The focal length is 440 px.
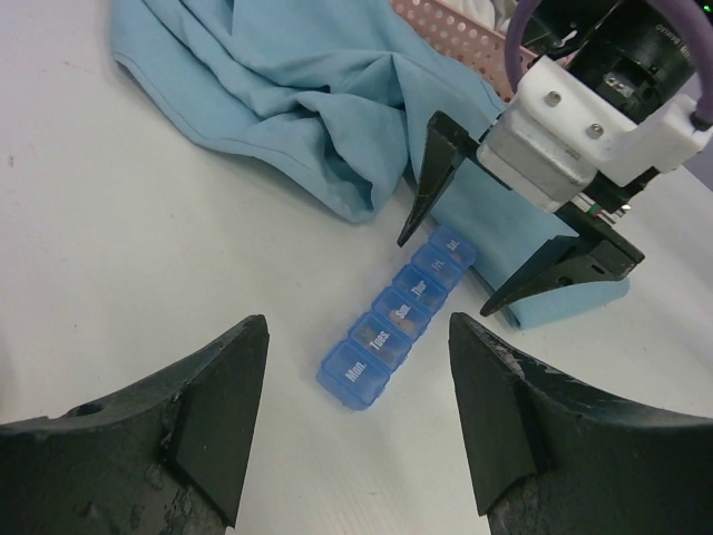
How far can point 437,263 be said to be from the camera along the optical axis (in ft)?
1.099

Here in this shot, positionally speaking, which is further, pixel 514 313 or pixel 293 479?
pixel 514 313

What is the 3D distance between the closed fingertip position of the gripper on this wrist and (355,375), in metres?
0.122

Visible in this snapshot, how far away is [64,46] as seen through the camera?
14.77 inches

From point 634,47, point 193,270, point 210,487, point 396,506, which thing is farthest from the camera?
point 193,270

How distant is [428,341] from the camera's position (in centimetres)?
31.8

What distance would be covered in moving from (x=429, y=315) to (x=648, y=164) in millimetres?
180

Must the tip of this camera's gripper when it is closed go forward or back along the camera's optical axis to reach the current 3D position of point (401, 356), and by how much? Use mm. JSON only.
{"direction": "forward", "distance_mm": 134}

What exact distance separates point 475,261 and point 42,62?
39.6 centimetres

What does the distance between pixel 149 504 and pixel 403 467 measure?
0.219 metres

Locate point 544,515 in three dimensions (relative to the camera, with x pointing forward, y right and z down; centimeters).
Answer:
(7.4, 3.1, 4.3)

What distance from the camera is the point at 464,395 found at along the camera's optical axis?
4.99 inches

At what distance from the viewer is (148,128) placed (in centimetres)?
35.2

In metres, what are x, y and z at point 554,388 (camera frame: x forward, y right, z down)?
(0.083, 0.037, 0.023)

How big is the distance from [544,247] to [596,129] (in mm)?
142

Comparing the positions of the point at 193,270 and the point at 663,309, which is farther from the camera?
the point at 663,309

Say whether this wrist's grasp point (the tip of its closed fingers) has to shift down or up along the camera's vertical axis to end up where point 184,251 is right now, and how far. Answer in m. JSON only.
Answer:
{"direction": "up", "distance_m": 0.030}

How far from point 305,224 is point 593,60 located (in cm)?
21.8

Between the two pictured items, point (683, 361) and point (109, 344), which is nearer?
point (109, 344)

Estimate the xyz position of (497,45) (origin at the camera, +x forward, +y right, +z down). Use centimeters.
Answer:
(48.1, 15.0, -24.7)

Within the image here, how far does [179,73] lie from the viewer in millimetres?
384

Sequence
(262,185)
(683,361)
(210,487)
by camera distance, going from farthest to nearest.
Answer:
(683,361), (262,185), (210,487)

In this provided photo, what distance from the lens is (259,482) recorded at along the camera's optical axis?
0.234 meters

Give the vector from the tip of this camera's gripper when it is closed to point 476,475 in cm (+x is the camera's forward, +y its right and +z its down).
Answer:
(-3.5, 3.2, 3.6)

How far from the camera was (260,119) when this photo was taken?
15.38 inches

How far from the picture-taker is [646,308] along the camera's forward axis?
0.418 meters

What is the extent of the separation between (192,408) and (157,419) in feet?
0.043
